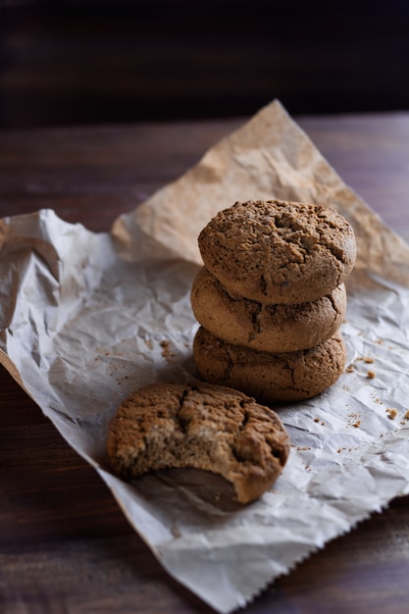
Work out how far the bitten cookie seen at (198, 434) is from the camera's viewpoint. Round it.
Roughly 44 cm.
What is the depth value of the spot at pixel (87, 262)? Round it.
Approximately 58 cm.
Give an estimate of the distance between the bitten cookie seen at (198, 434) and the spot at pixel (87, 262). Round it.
I'd say 16 cm.
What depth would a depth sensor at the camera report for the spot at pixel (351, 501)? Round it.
I'd say 43 cm.
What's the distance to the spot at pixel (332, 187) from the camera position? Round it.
About 60 cm from the camera.
